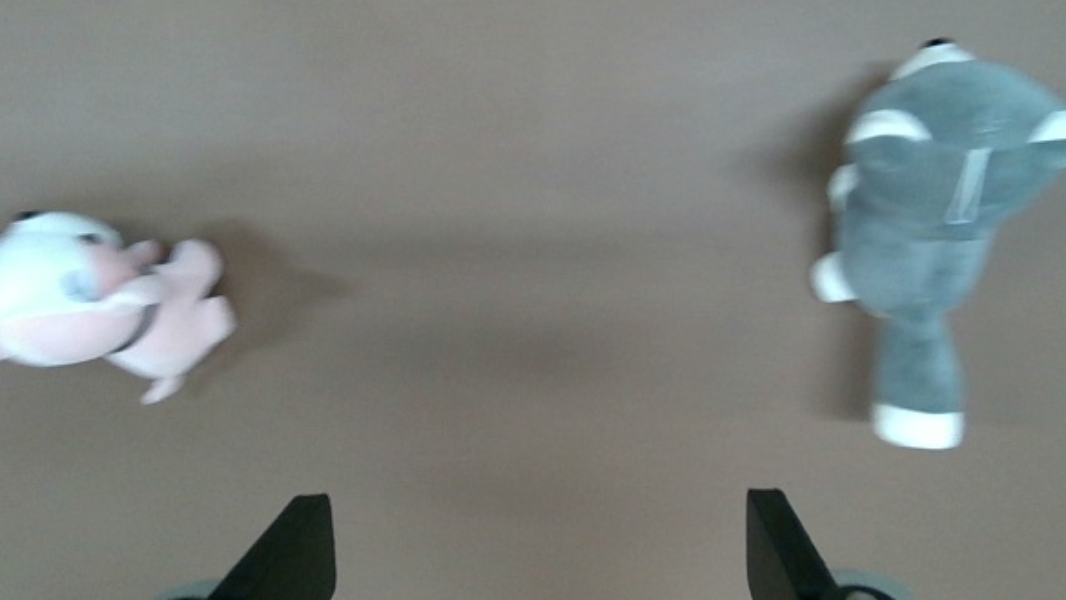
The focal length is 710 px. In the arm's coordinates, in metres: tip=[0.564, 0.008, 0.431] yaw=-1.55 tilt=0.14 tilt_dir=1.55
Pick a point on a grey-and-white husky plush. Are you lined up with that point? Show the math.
Grey-and-white husky plush: at (948, 208)
Going straight down, the gripper lands at: (644, 261)
Gap right in the picture ≈ 0.192 m
Gap up in the picture ≈ 0.051 m
Picture right, in the arm's axes = (cos(yaw), sin(yaw)) = (cos(-1.55), sin(-1.55)) = (0.021, -1.000)
Picture up, in the arm's axes = (-sin(yaw), cos(yaw)) = (1.000, 0.021)
Move = gap right × picture right + gap up × picture up = 0.192 × (0.021, -1.000) + 0.051 × (1.000, 0.021) = (0.055, -0.191) m
New position = tip + move = (0.564, 0.008) + (0.055, -0.191) = (0.619, -0.183) m
Distance to move = √(0.055² + (-0.191)²) = 0.199 m
Lined up (within 0.02 m)? 0.199 ≥ 0.02, so no
